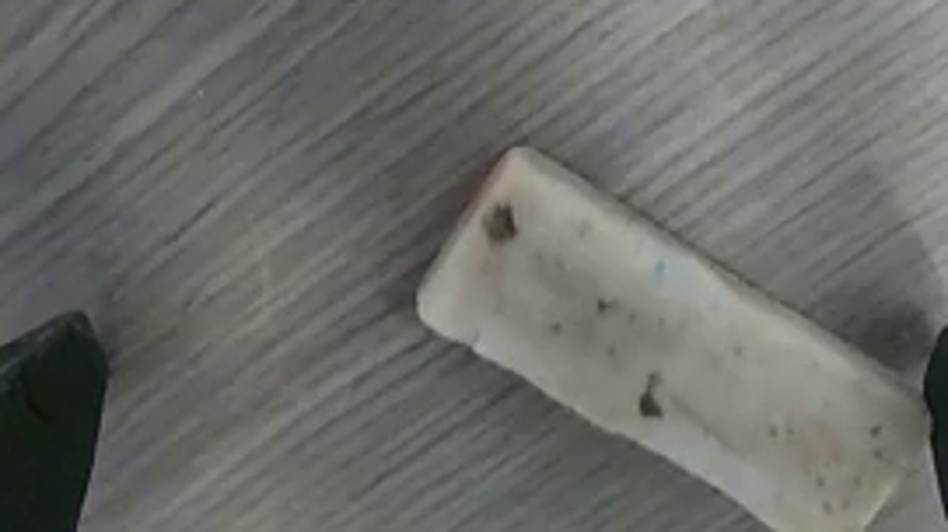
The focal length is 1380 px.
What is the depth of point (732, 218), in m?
0.151
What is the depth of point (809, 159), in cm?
15.0
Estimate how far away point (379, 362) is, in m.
0.154
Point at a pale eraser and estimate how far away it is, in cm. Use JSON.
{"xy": [575, 295], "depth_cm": 14.7}
